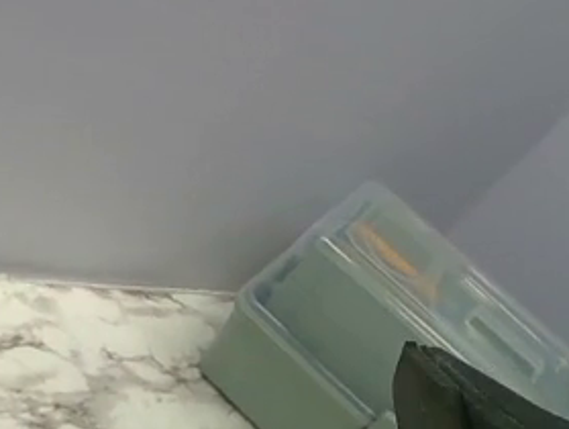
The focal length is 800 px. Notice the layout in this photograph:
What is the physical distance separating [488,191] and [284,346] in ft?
1.42

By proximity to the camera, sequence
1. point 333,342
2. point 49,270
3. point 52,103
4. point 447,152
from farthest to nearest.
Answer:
point 447,152, point 49,270, point 333,342, point 52,103

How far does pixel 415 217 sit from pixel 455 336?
15.2 cm

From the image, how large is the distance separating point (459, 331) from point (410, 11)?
0.29 meters

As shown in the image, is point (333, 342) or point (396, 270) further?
point (396, 270)

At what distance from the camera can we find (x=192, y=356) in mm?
817

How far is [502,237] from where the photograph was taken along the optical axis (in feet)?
3.36

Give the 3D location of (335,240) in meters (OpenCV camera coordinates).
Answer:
(0.045, 0.024, 0.729)

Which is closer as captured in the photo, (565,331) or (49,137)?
(49,137)

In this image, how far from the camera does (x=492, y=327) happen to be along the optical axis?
788mm

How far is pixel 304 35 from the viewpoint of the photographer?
0.71m

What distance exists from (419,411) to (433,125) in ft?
2.54

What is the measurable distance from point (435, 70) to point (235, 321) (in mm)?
322

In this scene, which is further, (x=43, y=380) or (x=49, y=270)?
(x=49, y=270)

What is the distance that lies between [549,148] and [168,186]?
1.592 ft

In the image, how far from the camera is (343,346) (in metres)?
0.71

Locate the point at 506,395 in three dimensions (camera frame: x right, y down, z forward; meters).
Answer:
(0.032, 0.026, 0.117)

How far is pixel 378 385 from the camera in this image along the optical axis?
2.327 ft

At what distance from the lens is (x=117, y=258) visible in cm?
81.3

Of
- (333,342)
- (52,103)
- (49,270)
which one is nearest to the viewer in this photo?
(52,103)

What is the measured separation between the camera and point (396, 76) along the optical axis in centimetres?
80.5

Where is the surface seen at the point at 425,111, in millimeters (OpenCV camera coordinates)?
(146, -107, 868)

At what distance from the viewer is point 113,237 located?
78.6 cm
